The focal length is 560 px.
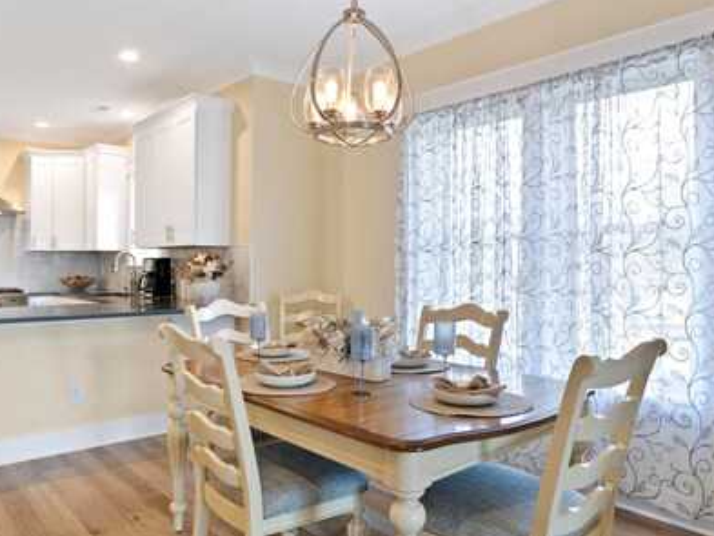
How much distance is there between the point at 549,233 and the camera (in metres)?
2.99

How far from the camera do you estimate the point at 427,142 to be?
11.9ft

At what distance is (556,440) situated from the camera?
1425 mm

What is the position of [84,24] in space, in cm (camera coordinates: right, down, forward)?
(-173, -155, 348)

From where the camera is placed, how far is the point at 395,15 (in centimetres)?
349

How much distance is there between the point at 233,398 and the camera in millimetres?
1669

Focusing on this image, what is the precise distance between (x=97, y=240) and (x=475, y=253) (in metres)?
4.23

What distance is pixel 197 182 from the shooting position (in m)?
4.17

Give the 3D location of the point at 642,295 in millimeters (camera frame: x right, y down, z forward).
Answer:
(1329, 127, 2661)

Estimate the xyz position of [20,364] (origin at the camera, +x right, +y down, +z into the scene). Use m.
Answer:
(-2.09, 0.60, 3.38)

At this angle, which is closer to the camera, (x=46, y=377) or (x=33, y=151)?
(x=46, y=377)

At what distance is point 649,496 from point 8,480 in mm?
3336

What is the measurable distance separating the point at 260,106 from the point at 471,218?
1892 mm

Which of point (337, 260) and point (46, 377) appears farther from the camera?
point (337, 260)

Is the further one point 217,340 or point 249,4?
point 249,4

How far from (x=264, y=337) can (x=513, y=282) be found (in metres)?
1.48

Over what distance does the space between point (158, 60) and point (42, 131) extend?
298cm

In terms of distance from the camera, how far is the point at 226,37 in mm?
3718

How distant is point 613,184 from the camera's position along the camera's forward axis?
276 centimetres

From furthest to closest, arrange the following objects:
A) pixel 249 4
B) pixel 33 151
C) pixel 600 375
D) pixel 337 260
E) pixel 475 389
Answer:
pixel 33 151 > pixel 337 260 > pixel 249 4 > pixel 475 389 > pixel 600 375

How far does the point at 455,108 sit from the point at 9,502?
3.28 m

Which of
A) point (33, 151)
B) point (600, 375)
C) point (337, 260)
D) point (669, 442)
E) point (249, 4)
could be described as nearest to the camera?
point (600, 375)

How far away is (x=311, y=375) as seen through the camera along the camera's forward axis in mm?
2036
